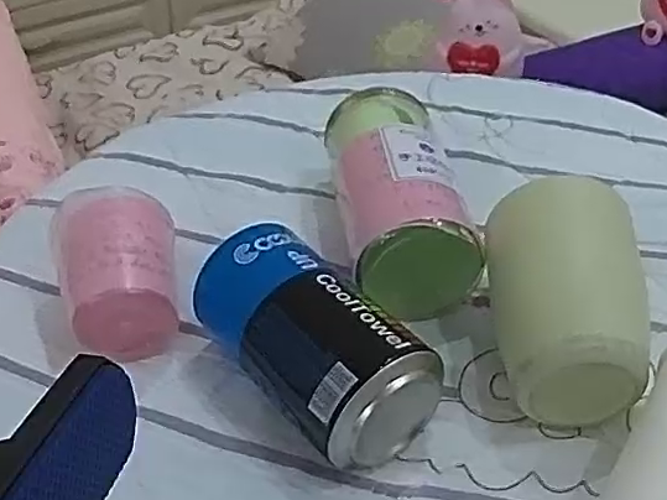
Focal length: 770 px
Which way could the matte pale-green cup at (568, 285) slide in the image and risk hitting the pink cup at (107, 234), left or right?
Left
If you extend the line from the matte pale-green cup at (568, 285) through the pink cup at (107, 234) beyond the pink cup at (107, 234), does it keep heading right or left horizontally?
Left
